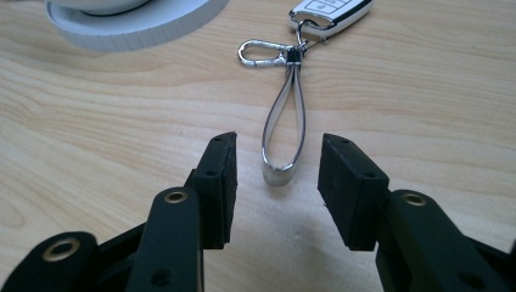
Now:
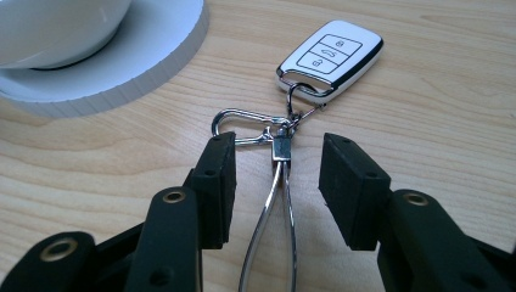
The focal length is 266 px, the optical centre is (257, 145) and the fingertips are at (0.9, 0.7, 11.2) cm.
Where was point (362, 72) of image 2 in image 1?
[356, 16]
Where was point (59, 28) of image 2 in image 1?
out of view
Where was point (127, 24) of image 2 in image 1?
out of view
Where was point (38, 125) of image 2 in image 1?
[95, 57]
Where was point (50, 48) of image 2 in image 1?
out of view
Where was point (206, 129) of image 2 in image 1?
[233, 57]
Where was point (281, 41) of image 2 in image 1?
[290, 2]
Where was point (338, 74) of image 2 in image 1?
[338, 14]
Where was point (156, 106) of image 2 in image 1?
[191, 44]
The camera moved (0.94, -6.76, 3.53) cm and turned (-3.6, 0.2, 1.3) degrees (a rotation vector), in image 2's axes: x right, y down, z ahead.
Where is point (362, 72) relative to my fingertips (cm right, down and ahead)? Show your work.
Match in image 1: (356, 16)
Lens distortion: small
Without the rotation = (356, 16) rotated by (3.6, -0.2, -1.3) degrees = (355, -7)
Parallax in y = -7 - 72 = -79 px
Pixels from centre = -7 - 145 = -152 px
Depth = (focal length × move down - pixels from centre × move ahead) / parallax = (266 × (-6.76) - (-152) × 3.53) / (-79) = (-1798.16 - (-536.56)) / (-79) = -1261.6 / (-79) = 16.0 cm
Right of the camera = (x - centre x) × depth / focal length = (362 - 257) × 16.0 / 266 = 6.3 cm
Down from the camera = (y - centre y) × depth / focal length = (72 - 145) × 16.0 / 266 = -4.4 cm
From the fingertips = (right, down, depth) - fingertips = (6.3, -4.4, 16.0) - (0.9, 0.7, 11.2) = (5.4, -5.1, 4.8) cm
Would the fingertips close on that exact spot? no
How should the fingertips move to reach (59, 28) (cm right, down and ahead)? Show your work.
Match in image 1: out of view, so can't triangulate
Depth ≈ 13.6 cm
Right of the camera ≈ -10.3 cm
Down from the camera ≈ -6.1 cm
From the fingertips = (right, down, depth) - fingertips = (-10.3, -6.1, 13.6) - (0.9, 0.7, 11.2) = (-11.2, -6.8, 2.4) cm
Would the fingertips close on that exact spot? no
